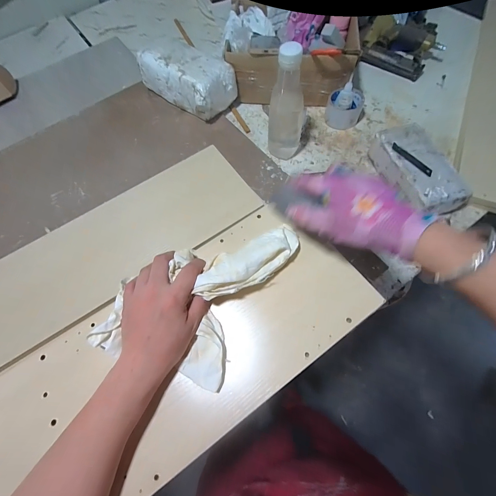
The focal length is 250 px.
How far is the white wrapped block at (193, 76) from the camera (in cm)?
66.4
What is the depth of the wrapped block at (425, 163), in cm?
54.3
